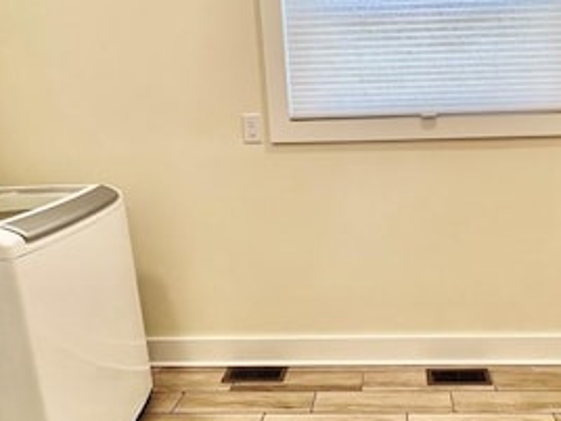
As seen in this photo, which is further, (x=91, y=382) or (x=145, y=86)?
(x=145, y=86)

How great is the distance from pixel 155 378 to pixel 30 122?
46.3 inches

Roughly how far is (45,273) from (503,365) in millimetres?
1785

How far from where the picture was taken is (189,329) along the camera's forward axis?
252 cm

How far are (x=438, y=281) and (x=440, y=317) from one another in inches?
6.6

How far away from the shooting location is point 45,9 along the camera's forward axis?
2294 millimetres

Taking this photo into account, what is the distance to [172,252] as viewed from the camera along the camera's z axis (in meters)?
2.44

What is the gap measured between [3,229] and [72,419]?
2.00 feet

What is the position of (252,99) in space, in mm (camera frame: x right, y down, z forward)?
(-86, -439, 2225)

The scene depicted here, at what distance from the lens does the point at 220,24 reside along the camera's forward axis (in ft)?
7.14

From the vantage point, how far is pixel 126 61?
2285 mm

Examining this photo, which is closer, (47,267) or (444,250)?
(47,267)

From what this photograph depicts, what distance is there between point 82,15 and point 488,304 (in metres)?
2.00

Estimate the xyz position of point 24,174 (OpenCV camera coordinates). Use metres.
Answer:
(-1.01, -0.14, 2.48)

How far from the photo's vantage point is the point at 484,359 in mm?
2258

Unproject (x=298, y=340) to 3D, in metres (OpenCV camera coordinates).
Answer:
(0.10, 0.58, 2.43)

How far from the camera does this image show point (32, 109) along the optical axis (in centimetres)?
241

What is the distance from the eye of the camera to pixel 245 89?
87.3 inches

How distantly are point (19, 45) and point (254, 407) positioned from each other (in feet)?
5.52

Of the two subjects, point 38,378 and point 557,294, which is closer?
point 38,378

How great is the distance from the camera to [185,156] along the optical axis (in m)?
2.34
